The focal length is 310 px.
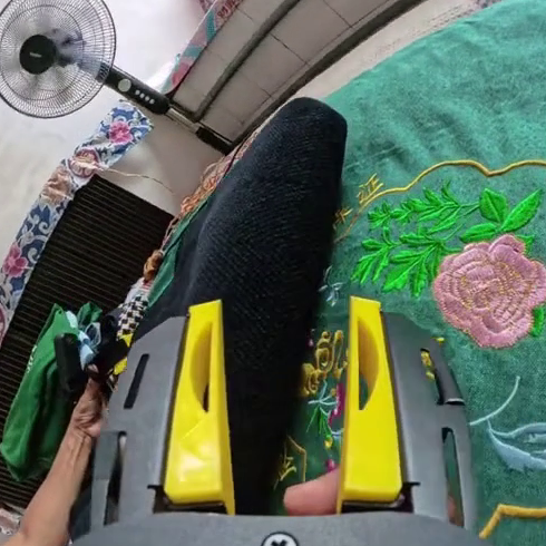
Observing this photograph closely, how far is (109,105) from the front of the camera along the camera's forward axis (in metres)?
1.606

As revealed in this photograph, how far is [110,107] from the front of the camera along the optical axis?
1.609 metres

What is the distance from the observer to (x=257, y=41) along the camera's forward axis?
4.016 ft

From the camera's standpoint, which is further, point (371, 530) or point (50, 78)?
point (50, 78)

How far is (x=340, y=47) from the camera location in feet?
3.691

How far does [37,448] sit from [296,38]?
68.79 inches

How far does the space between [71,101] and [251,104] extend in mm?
882

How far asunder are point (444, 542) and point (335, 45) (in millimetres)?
1511

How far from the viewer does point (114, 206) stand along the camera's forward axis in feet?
4.726

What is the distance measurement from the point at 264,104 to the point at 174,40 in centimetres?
109.0

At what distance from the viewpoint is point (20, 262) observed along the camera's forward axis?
118.6cm

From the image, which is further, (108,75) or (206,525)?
(108,75)

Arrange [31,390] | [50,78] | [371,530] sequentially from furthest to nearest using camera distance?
[50,78] → [31,390] → [371,530]

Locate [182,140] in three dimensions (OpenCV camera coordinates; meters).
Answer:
(-0.549, -0.801, 1.795)

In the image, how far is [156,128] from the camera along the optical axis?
1702 mm

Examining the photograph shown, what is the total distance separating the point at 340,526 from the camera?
4.2 centimetres

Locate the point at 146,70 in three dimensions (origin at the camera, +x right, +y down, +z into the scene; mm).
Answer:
(-820, -1316, 1746)

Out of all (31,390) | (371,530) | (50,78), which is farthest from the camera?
(50,78)

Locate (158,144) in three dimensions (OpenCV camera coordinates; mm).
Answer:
(-660, -750, 1700)

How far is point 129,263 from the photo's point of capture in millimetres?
1456

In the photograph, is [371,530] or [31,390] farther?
[31,390]

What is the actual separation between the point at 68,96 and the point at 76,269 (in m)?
0.764

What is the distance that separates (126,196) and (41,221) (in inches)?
16.94
